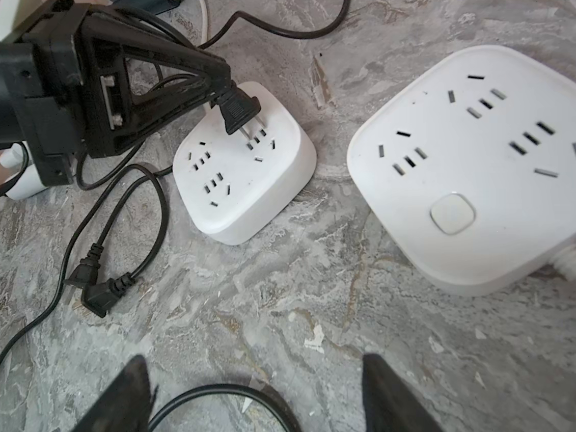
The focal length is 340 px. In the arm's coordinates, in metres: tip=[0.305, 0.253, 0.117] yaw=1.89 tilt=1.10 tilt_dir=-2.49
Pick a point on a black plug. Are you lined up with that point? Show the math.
Black plug: at (238, 111)
Where the gripper would land if lowered straight down: (372, 386)
Gap right in the picture ≈ -0.047 m
Gap up in the picture ≈ 0.145 m
Picture right, in the arm's axes = (cos(yaw), sin(yaw)) = (cos(1.89), sin(1.89)) = (-0.314, 0.949)
Picture up, in the arm's axes = (-sin(yaw), cos(yaw)) = (-0.949, -0.314)
Move = gap right * picture right + gap up * picture up = -0.047 * (-0.314, 0.949) + 0.145 * (-0.949, -0.314) = (-0.123, -0.090) m
Goal = tip + move = (0.305, 0.253) + (-0.123, -0.090) = (0.182, 0.163) m
Distance to move = sqrt((-0.123)^2 + (-0.090)^2) = 0.152 m
Lined up (within 0.02 m)? 0.152 >= 0.02, so no
